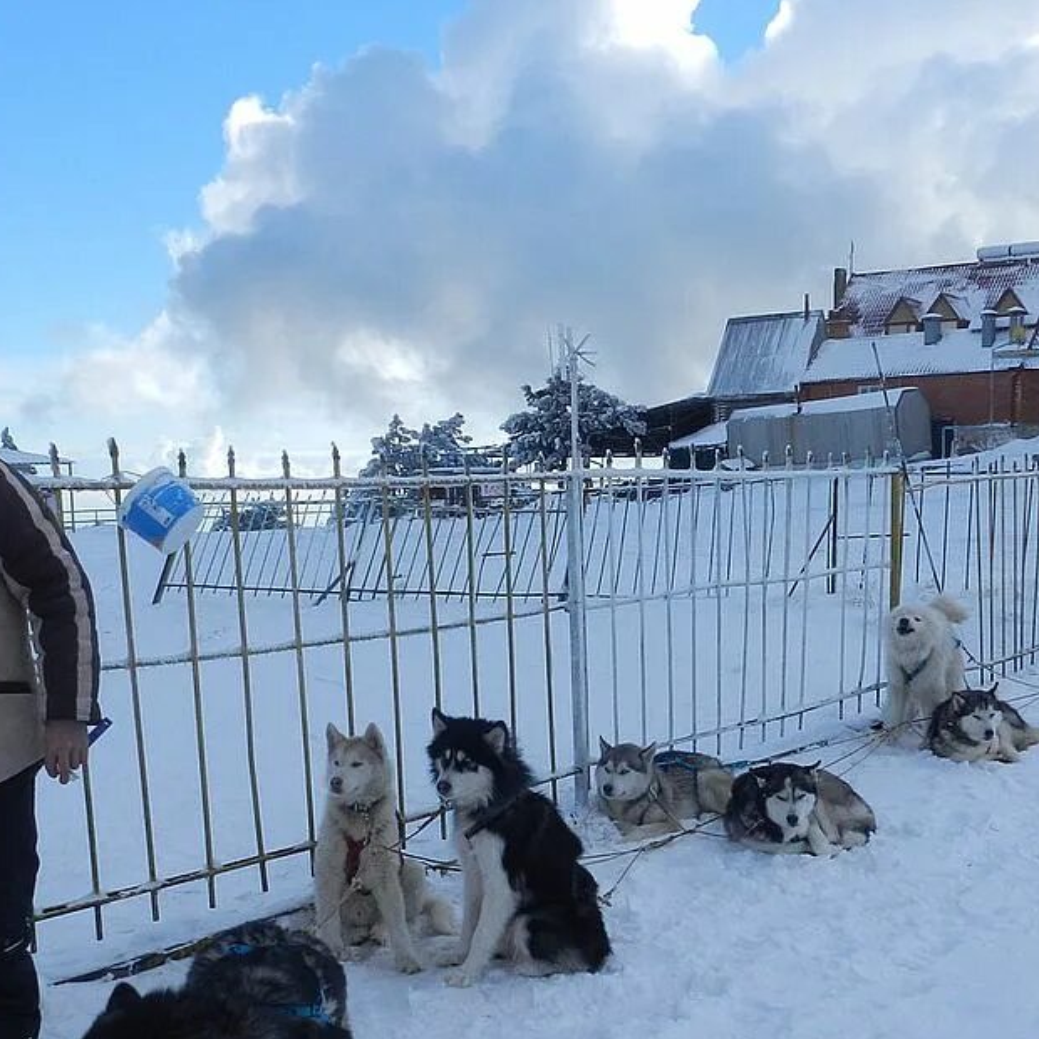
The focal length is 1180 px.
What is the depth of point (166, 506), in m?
3.723
